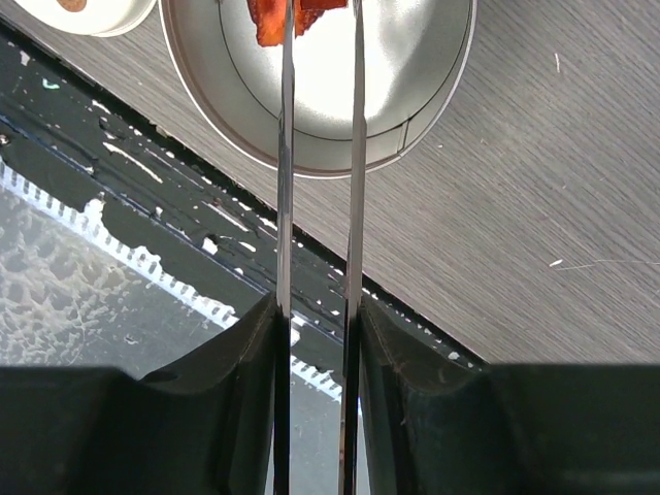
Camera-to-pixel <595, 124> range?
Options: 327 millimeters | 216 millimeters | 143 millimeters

216 millimeters

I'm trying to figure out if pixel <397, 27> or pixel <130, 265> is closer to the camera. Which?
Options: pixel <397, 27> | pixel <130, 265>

pixel <397, 27>

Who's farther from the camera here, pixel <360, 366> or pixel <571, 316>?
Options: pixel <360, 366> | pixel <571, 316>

pixel <571, 316>

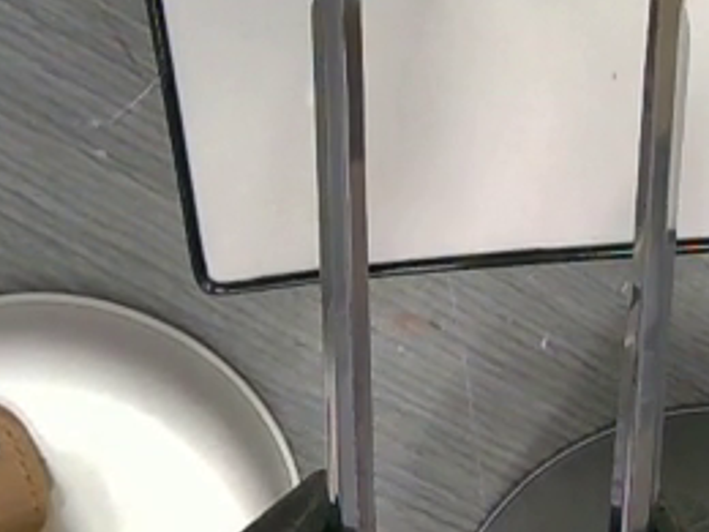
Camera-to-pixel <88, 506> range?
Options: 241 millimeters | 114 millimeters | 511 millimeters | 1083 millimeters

241 millimeters

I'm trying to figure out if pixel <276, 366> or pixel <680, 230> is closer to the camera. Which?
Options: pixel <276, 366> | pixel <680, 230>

pixel <680, 230>

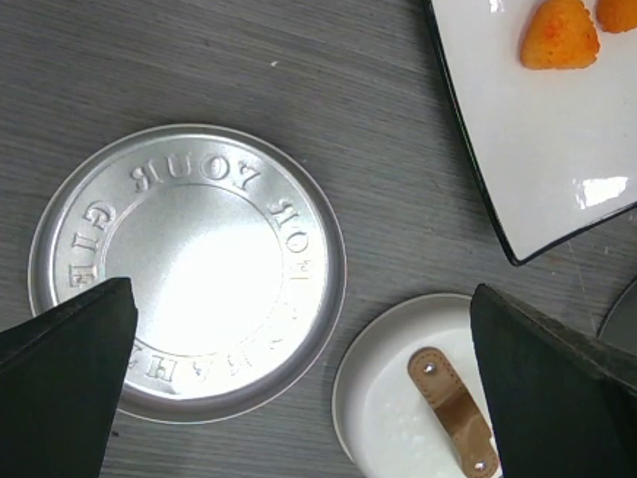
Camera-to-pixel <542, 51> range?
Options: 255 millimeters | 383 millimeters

255 millimeters

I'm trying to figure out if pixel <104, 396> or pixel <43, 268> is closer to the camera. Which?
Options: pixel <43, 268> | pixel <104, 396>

pixel <104, 396>

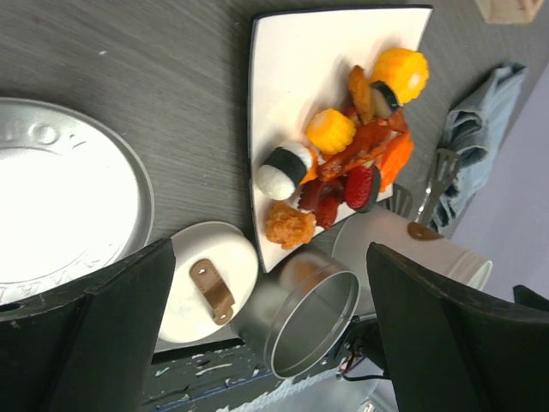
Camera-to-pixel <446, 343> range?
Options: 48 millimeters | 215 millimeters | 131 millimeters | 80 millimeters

80 millimeters

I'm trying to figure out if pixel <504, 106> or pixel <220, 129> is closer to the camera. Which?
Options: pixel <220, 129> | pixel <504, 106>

pixel <220, 129>

